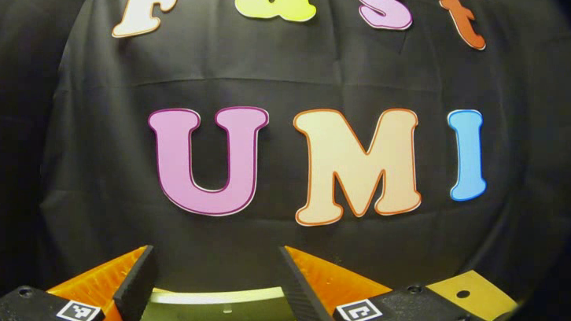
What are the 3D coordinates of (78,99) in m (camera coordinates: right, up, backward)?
(-0.571, 0.188, -0.507)

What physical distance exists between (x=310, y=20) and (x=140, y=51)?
1.538 ft

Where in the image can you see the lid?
[219, 299]

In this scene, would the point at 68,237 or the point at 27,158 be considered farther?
the point at 68,237

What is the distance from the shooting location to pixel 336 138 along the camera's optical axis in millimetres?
575

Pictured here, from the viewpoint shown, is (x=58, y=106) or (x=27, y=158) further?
(x=58, y=106)

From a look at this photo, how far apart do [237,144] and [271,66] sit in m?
0.23

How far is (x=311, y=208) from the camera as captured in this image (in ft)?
1.89

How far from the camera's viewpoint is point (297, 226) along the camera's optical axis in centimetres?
57.9

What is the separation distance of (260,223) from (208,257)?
0.573ft

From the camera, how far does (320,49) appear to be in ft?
1.89

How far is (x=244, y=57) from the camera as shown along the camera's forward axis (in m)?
0.55

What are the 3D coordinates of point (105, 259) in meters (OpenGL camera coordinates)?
(-0.512, -0.367, -0.568)

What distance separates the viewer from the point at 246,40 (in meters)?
0.55

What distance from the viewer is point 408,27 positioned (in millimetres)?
589

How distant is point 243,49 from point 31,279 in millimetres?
970

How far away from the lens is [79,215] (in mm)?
538
